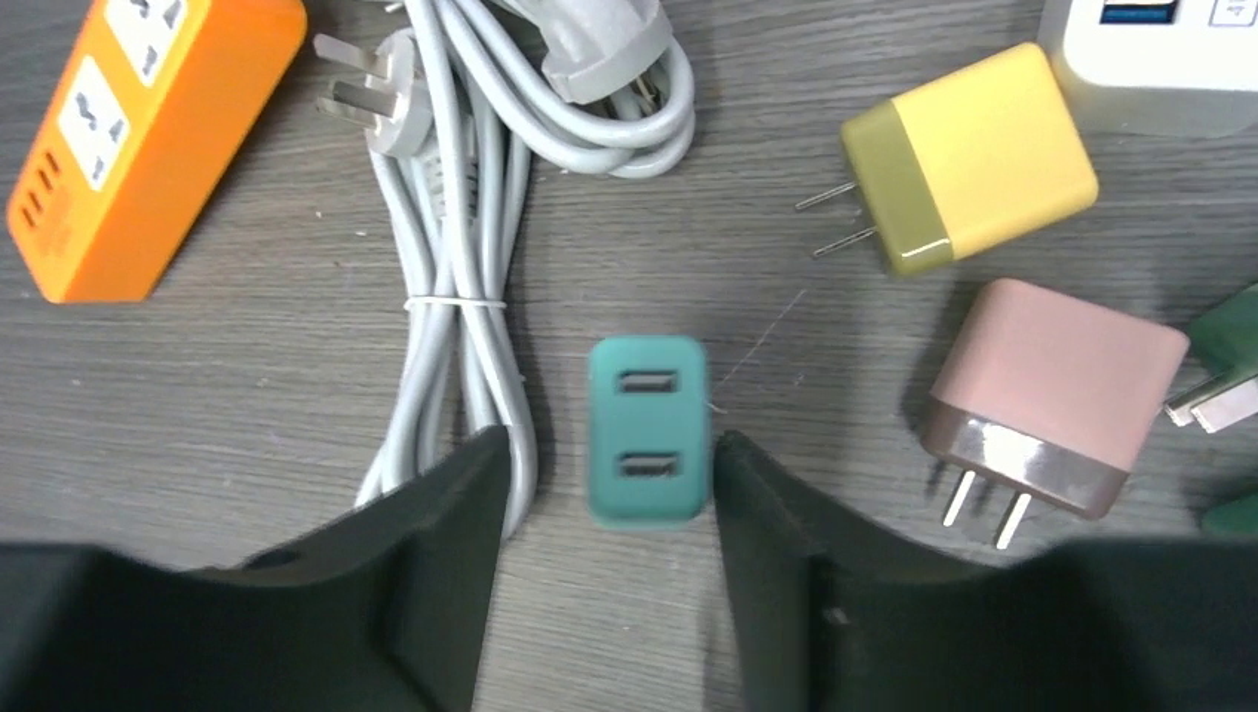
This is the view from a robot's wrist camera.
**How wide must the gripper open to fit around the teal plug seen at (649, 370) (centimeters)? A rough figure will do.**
2 cm

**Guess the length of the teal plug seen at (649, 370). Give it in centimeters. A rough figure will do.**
4 cm

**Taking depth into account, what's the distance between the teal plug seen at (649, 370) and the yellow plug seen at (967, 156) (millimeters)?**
86 mm

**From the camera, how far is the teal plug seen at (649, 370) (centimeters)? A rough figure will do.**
12 cm

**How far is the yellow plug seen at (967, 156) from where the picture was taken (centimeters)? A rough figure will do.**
14 cm

